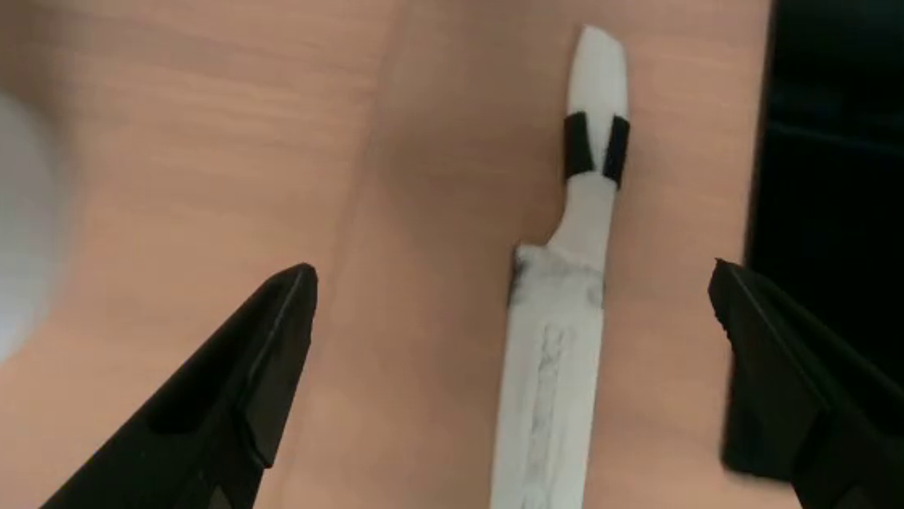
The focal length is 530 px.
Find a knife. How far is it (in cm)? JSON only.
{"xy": [559, 379], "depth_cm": 24.5}
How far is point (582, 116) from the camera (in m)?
0.26
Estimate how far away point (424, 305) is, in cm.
26.4
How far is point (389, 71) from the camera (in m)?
0.29
